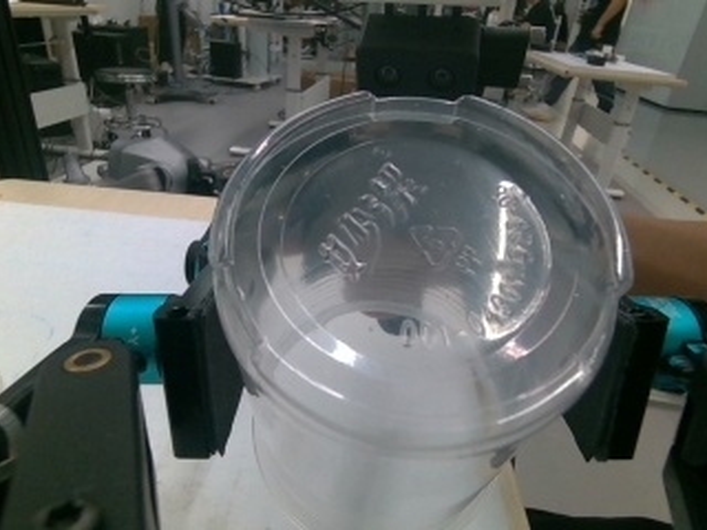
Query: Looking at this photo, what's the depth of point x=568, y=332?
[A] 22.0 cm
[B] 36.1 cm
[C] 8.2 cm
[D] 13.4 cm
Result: C
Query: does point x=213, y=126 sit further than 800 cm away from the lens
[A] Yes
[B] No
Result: B
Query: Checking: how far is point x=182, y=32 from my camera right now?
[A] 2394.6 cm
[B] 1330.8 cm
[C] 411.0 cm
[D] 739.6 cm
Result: C
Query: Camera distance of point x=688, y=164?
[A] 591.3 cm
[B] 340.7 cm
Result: B
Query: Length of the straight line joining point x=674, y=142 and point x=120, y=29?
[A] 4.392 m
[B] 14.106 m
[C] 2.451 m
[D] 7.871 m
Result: A
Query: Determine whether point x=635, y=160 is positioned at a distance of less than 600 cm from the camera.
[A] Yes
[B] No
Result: A
